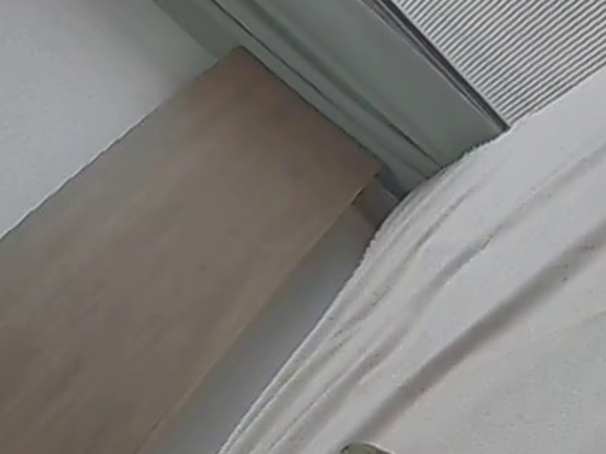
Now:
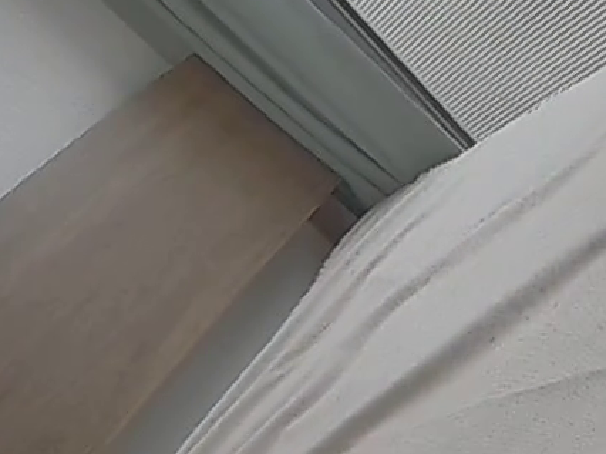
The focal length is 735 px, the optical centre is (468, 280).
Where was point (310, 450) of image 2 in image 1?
[392, 392]
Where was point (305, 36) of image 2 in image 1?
[349, 26]
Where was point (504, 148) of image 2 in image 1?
[547, 124]
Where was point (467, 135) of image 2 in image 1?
[502, 119]
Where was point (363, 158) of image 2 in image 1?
[406, 143]
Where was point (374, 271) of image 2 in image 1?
[427, 242]
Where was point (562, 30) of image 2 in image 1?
[593, 15]
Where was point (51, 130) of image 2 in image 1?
[107, 120]
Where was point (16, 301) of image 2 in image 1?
[83, 280]
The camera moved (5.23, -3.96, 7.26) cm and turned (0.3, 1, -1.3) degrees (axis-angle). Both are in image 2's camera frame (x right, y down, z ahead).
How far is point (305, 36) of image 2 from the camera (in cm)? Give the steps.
Same point in image 1: (349, 26)
Lens distortion: too large to triangulate
Depth by eye ≈ 121.8 cm
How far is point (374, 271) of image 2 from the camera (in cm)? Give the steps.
Same point in image 1: (427, 242)
Lens distortion: small
Without the rotation = (427, 242) rotated by (-0.3, -1, 1.3) degrees = (415, 245)
Shift in x = 415 − 374 = 41 px
Pixels from centre = 415 − 468 = -53 px
Depth = (focal length × move right − pixels from centre × move ahead) ÷ shift = (735 × 5.23 − (-53) × 7.26) ÷ 41 = (3844.05 − (-384.78)) ÷ 41 = 4228.83 ÷ 41 = 103.1 cm
